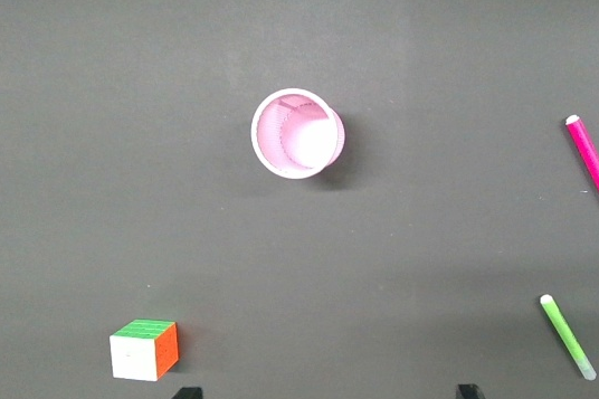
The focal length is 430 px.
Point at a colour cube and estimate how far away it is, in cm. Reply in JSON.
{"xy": [144, 349], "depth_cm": 56.5}
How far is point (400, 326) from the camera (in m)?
0.58
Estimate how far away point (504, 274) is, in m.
0.55
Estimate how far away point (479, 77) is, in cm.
50.2
